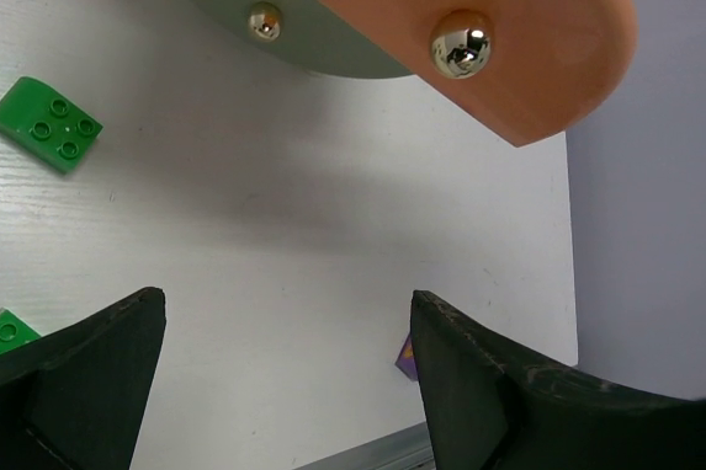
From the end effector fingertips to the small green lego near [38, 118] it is seven inches.
